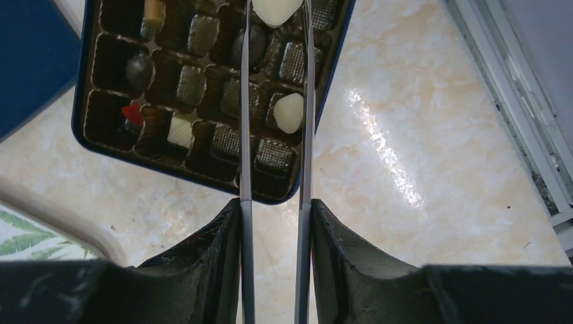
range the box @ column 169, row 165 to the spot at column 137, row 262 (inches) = 5.9
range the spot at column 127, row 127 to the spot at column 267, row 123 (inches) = 4.9
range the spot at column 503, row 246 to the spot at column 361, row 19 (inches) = 9.8
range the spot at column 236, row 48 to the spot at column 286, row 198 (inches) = 5.0
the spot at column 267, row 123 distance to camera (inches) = 10.1
